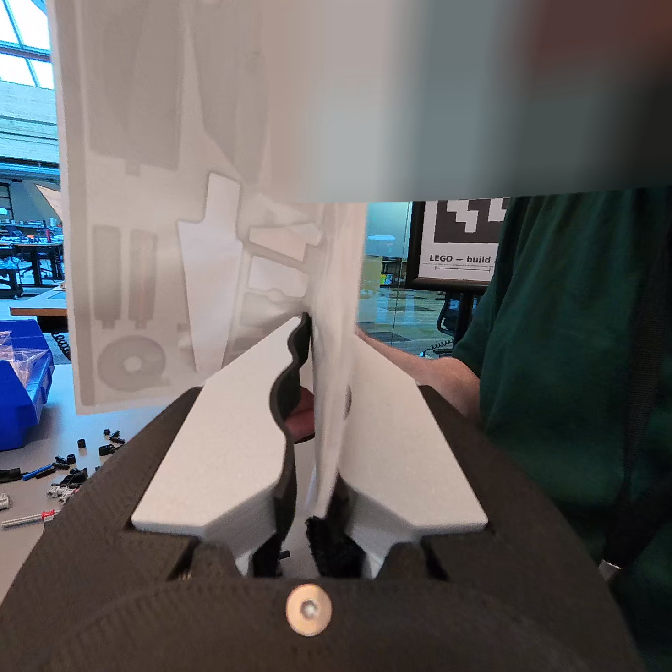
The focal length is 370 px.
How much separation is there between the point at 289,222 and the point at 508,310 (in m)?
0.24

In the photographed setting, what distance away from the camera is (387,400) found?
9.1 cm

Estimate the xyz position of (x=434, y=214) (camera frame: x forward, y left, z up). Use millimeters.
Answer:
(744, -186, 233)

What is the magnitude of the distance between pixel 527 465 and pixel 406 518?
0.828ft

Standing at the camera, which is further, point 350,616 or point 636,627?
point 636,627

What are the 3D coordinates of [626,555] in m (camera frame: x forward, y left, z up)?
(0.223, -0.169, -0.130)

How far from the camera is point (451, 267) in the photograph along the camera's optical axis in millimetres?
746

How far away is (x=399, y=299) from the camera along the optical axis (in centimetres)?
498.2

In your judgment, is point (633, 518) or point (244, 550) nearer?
point (244, 550)

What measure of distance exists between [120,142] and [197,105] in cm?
2.4

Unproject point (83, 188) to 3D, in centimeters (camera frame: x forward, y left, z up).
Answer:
(10.2, 7.2, 4.2)

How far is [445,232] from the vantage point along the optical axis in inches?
29.07

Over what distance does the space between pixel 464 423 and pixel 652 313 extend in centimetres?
19.7

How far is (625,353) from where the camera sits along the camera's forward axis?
228 millimetres

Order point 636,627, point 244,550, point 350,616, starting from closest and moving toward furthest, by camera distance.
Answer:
point 350,616 → point 244,550 → point 636,627

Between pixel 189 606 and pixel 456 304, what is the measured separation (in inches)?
127.43

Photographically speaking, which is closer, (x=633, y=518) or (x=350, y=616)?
(x=350, y=616)

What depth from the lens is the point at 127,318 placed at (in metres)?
0.12

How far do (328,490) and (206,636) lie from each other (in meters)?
0.04

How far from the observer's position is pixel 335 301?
0.303ft

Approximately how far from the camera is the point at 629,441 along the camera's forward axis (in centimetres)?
22.0

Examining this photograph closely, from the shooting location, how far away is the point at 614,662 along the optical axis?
0.05m

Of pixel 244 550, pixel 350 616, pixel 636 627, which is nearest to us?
pixel 350 616
